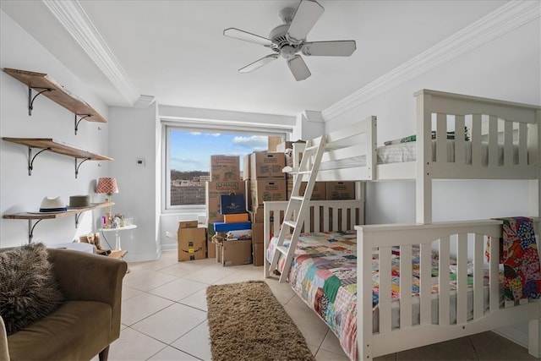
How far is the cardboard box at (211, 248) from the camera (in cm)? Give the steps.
Edge pixels: (211, 239), (211, 258)
Physical size: about 28.5 cm
Apparent size = 258 - 239 = 19 px
Focal length: about 250 px
Depth = focal length * physical size / apparent size = 250 * 28.5 / 19 = 375.0 cm
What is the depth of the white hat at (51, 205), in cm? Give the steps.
Edge pixels: (39, 208), (67, 207)
Physical size: about 21.1 cm
Apparent size = sqrt((67 - 39)^2 + (208 - 207)^2) = 28 px
Depth = focal length * physical size / apparent size = 250 * 21.1 / 28 = 188.4 cm
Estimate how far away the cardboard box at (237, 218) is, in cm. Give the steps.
Edge pixels: (223, 219), (249, 217)
Physical size: about 37.5 cm
Apparent size = sqrt((249 - 223)^2 + (219 - 217)^2) = 26 px
Depth = focal length * physical size / apparent size = 250 * 37.5 / 26 = 360.6 cm
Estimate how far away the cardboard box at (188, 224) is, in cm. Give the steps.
Edge pixels: (178, 224), (198, 223)
Physical size: about 29.1 cm
Apparent size = sqrt((198 - 178)^2 + (224 - 223)^2) = 20 px
Depth = focal length * physical size / apparent size = 250 * 29.1 / 20 = 363.8 cm
